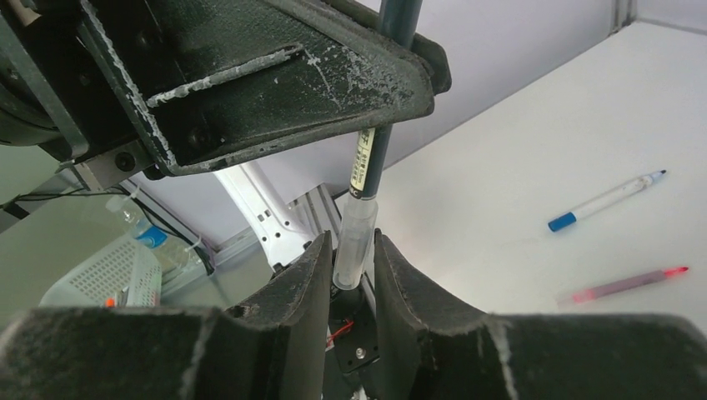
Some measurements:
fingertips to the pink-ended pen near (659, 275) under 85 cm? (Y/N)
Y.
